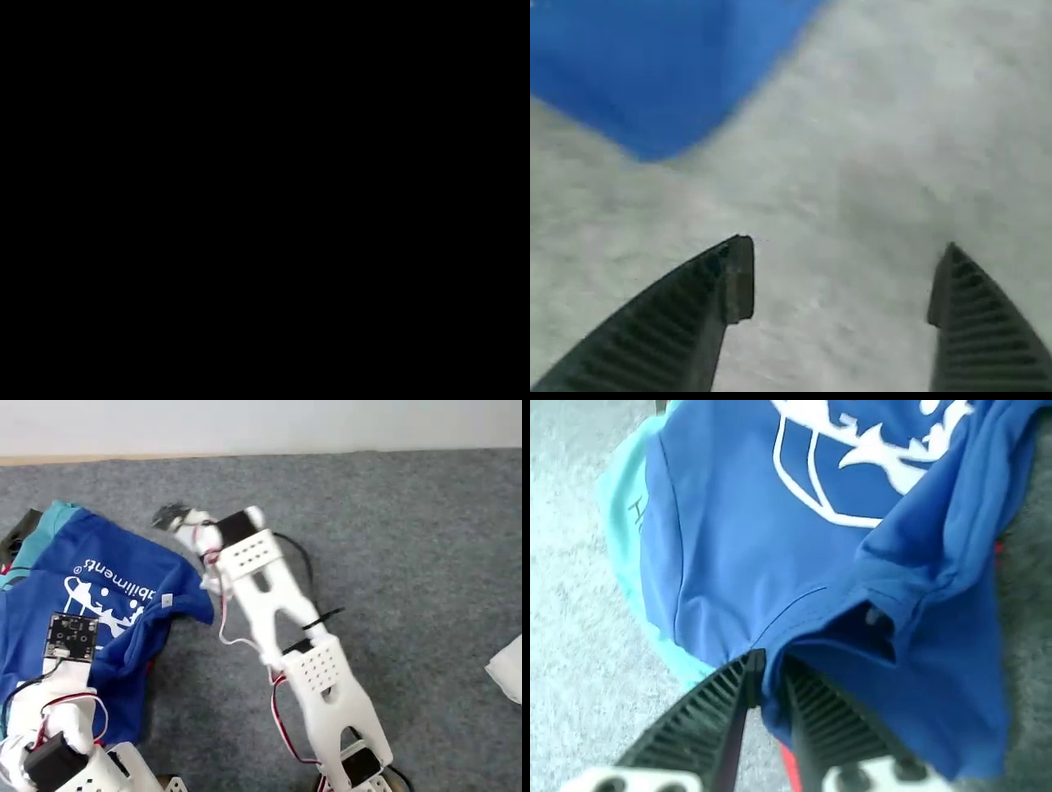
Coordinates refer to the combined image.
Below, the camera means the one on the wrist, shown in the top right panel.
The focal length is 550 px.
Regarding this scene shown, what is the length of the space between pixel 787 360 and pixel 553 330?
77mm

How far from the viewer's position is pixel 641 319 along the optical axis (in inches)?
3.95

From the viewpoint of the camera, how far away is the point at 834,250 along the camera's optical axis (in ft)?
0.584

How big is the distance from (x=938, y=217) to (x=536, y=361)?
0.140m

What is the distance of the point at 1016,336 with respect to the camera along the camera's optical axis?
9.7 cm

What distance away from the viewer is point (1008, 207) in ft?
0.580

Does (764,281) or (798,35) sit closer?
(798,35)

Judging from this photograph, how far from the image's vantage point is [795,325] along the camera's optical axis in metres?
0.187

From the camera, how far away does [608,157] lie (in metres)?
0.161

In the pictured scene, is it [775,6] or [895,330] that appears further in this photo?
[895,330]

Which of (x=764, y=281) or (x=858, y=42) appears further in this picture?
(x=764, y=281)

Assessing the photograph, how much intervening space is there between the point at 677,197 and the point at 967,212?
0.091 meters

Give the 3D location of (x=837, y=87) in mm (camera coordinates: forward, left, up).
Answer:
(158, -13, 32)

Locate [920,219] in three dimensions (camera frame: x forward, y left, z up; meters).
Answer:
(0.176, -0.041, -0.008)

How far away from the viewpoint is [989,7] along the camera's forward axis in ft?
0.504

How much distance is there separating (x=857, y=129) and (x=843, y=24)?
1.22 inches

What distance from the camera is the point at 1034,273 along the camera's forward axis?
0.186 meters
